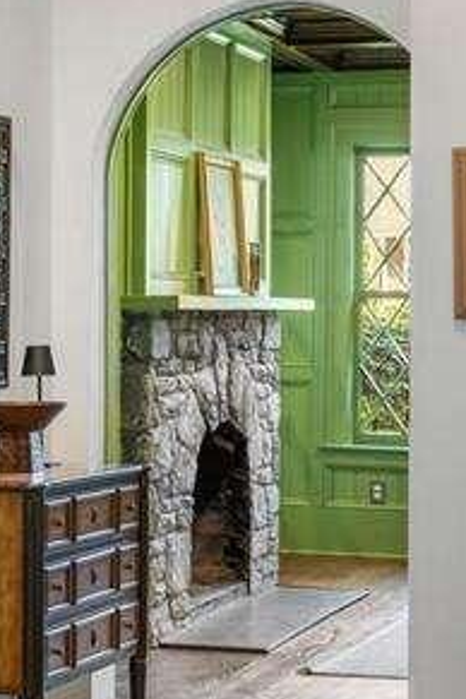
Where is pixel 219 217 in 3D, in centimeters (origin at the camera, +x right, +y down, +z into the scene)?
(-6, -59, 847)

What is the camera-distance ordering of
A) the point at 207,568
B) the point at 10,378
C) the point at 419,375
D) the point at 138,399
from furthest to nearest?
the point at 207,568, the point at 138,399, the point at 10,378, the point at 419,375

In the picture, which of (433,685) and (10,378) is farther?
(10,378)

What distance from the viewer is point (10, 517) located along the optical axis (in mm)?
5172

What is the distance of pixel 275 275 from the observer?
10437 millimetres

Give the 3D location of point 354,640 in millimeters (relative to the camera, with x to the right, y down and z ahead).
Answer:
(494, 1181, 7799)

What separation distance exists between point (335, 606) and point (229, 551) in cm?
67

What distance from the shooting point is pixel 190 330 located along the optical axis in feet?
25.6

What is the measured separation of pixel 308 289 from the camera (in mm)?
10353

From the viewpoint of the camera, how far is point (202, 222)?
8.12m

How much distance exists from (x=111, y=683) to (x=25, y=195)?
5.50 feet

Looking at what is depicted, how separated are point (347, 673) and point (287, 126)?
162 inches

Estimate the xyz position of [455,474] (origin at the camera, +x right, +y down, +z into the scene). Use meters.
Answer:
(0.56, 0.31, 4.81)

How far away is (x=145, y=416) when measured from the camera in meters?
7.23

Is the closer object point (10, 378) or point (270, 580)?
point (10, 378)

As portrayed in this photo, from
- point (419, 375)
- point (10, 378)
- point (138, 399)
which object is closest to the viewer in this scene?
point (419, 375)

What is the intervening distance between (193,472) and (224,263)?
114cm

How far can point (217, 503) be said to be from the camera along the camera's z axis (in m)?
9.09

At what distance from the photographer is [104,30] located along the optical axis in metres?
6.28

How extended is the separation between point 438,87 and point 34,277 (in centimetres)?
191

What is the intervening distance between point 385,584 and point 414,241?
4717 millimetres

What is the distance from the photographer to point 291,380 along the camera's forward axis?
10.3 m

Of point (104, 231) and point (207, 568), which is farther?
point (207, 568)
